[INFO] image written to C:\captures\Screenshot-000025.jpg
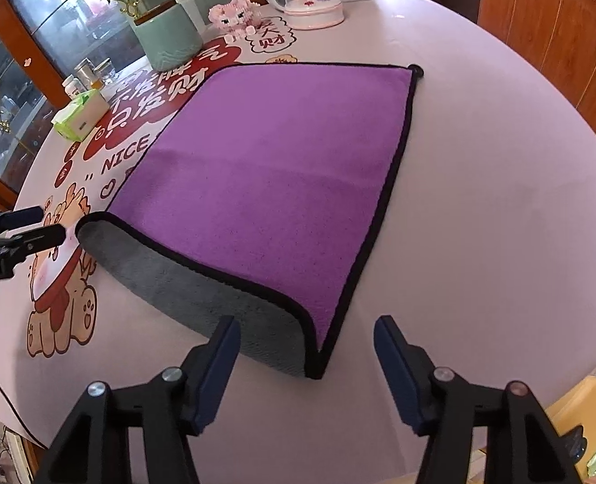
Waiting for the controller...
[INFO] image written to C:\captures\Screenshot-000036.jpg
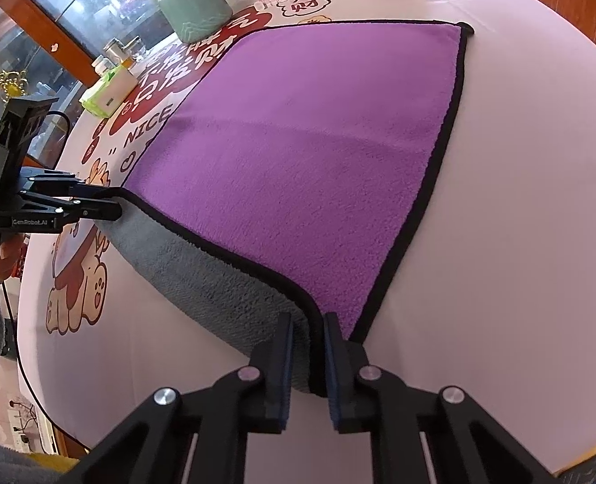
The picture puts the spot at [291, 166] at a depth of 7 inches.
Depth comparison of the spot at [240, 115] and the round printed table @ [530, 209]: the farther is the spot at [240, 115].
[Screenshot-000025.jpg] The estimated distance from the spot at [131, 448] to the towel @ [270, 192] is 11 inches.
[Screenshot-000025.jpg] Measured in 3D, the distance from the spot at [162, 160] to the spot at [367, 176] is 9 inches.
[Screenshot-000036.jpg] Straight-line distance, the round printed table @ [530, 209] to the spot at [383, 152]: 4 inches.
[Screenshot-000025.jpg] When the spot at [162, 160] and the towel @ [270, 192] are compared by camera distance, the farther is the spot at [162, 160].
